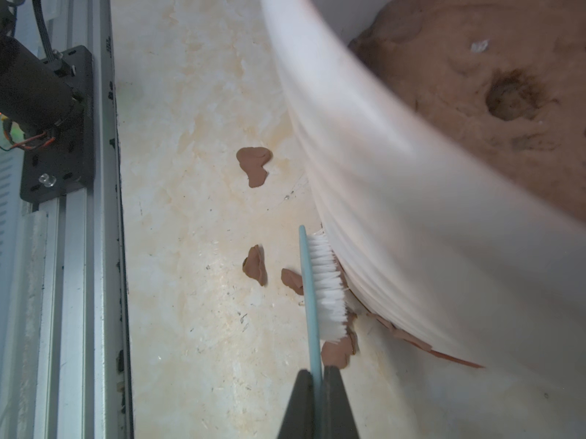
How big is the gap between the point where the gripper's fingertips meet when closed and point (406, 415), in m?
0.11

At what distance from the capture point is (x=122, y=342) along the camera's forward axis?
0.707ft

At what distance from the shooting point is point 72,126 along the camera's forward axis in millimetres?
298

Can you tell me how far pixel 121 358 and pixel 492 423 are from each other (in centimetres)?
27.6

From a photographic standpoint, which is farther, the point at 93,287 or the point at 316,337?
the point at 93,287

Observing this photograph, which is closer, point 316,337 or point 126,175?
point 316,337

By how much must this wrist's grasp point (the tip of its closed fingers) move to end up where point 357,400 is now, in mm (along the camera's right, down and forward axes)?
(36, 62, 69)

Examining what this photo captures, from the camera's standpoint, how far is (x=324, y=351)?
176mm

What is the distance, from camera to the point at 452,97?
89 millimetres

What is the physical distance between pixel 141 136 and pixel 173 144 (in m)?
0.04

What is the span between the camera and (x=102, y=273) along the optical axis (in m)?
0.24

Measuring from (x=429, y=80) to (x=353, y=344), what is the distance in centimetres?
15.8

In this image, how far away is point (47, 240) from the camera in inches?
10.28

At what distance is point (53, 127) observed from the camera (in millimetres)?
290

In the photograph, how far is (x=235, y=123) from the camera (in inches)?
10.60

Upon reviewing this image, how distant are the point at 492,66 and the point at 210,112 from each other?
0.849ft

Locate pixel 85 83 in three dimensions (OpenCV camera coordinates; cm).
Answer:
(-24.8, -15.2, 32.5)

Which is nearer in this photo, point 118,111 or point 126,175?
point 126,175

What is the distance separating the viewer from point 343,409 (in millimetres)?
68

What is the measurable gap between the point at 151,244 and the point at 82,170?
0.11 m

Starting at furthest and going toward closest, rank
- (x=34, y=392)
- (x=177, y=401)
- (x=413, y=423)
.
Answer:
(x=34, y=392)
(x=177, y=401)
(x=413, y=423)

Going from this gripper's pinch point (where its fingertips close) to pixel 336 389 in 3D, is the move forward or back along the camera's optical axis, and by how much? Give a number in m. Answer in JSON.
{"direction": "back", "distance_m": 0.018}

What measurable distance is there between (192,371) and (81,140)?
0.844 ft

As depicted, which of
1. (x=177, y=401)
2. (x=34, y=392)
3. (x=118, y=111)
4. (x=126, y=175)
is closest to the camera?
(x=177, y=401)

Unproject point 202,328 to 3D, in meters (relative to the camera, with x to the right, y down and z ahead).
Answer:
(-0.072, 0.082, 0.202)

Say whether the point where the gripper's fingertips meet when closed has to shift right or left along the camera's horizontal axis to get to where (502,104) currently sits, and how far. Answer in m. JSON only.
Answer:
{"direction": "right", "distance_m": 0.070}

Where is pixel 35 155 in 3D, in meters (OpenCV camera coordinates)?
(-0.274, -0.064, 0.290)
